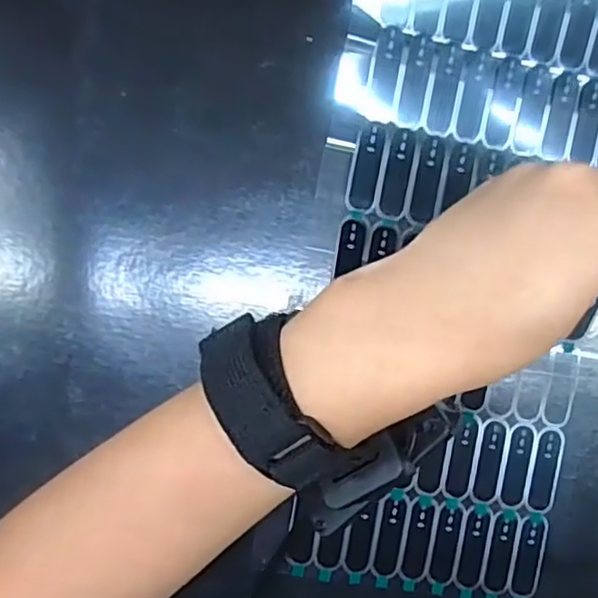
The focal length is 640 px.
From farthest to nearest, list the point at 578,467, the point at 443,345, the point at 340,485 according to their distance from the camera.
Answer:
the point at 578,467
the point at 340,485
the point at 443,345

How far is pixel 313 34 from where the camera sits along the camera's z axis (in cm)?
29.2

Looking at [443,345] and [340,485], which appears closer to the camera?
[443,345]

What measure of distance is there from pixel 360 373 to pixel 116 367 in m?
0.14

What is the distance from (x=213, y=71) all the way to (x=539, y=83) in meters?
0.14

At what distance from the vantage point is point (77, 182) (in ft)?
1.01

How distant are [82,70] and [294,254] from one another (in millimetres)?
117

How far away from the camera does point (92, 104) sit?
30.4cm

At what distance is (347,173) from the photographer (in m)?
0.28

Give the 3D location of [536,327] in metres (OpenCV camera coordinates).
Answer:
(0.074, 0.009, 0.188)

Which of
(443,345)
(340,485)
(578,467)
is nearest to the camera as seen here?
(443,345)

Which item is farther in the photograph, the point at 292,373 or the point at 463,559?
the point at 463,559

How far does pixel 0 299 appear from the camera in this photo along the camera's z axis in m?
0.31

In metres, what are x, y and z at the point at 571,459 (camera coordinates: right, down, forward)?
(0.127, 0.075, 0.277)

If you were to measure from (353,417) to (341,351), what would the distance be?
2.1 cm

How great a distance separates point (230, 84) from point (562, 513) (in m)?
0.24

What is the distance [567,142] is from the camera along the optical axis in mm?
274

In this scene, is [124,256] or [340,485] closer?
[340,485]

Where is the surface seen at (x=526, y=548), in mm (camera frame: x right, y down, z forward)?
(107, 118, 280)

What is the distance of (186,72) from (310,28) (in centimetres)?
5.7

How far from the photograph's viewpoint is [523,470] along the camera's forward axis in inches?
11.03

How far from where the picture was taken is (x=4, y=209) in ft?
1.03

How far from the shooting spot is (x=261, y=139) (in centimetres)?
29.4
